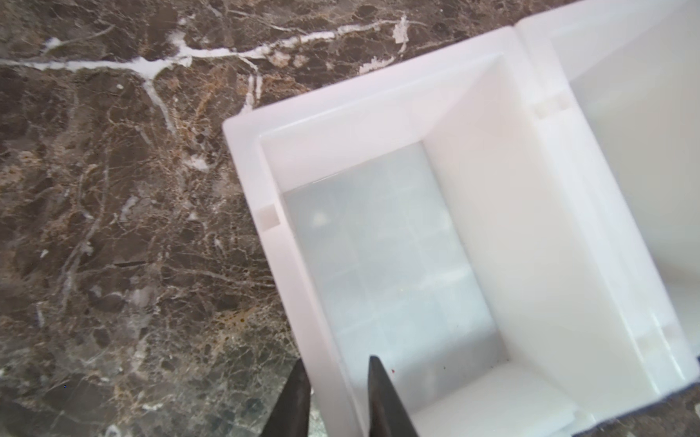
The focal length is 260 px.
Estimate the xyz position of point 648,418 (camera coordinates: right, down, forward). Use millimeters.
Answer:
(197, 124, 182)

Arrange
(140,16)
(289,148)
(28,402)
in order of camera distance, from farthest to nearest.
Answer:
(140,16), (28,402), (289,148)

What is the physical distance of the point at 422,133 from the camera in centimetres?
16.8

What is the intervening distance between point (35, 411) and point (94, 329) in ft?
0.154

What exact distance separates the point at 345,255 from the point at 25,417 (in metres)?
0.190

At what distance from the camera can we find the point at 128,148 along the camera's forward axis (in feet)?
0.512

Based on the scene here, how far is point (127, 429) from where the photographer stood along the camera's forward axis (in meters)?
0.137

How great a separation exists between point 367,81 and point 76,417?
21.9 cm

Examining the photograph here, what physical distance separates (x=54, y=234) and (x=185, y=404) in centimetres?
11.9

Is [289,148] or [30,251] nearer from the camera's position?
[289,148]

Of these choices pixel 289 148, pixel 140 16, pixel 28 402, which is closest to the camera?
pixel 289 148

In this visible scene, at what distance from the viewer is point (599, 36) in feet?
0.407

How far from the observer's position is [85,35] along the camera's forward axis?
16.1 centimetres

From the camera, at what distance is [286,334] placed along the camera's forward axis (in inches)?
6.12

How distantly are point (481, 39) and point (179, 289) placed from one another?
19.4 cm

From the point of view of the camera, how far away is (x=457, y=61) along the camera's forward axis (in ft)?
0.367

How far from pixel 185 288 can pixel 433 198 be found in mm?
162

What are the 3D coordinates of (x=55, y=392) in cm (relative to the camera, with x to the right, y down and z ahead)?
(-16.0, 8.9, 13.4)

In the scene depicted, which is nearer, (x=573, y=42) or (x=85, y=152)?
(x=573, y=42)

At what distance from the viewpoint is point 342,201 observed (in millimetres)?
168

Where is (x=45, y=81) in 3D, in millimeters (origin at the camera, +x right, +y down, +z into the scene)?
(-188, -79, 154)

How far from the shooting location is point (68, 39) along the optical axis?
15.9 cm
